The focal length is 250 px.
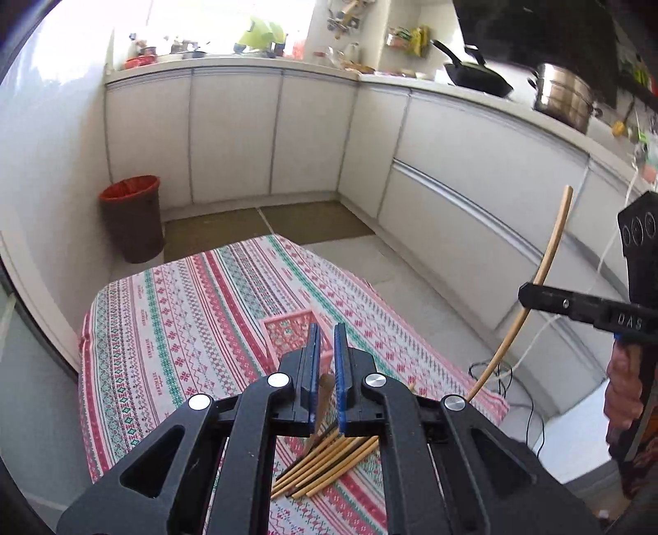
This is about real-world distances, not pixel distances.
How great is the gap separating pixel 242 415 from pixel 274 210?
4.268 feet

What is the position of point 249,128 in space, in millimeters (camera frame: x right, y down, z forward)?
(-354, -628, 969)

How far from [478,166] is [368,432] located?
843 millimetres

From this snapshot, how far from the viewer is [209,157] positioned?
0.97 m

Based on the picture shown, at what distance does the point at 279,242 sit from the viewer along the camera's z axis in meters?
0.60

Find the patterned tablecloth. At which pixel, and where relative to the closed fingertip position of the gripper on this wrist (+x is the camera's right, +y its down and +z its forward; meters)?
[185,337], offset (-0.238, 0.080, 0.233)

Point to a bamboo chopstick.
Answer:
(325, 387)

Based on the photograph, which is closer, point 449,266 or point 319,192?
point 449,266

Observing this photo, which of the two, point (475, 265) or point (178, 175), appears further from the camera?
point (178, 175)

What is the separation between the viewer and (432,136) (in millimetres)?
783

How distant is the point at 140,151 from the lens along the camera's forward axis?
2.517 ft

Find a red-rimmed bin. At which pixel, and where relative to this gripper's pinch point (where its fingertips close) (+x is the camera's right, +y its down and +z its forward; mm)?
(132, 218), offset (-713, -218, 571)

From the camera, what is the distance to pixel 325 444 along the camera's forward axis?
27.5 centimetres

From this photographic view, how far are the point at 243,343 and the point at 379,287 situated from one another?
25.94 inches

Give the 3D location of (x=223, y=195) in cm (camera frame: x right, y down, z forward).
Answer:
(-51.5, -35.9, 112.6)

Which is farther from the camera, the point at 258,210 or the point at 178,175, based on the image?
the point at 258,210

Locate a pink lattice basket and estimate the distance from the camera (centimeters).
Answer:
(288, 333), 31.5 centimeters

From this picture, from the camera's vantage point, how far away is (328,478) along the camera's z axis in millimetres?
236

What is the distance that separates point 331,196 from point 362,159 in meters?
0.34

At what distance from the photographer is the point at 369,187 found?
116.9 centimetres

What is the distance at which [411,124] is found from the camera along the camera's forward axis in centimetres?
84.7
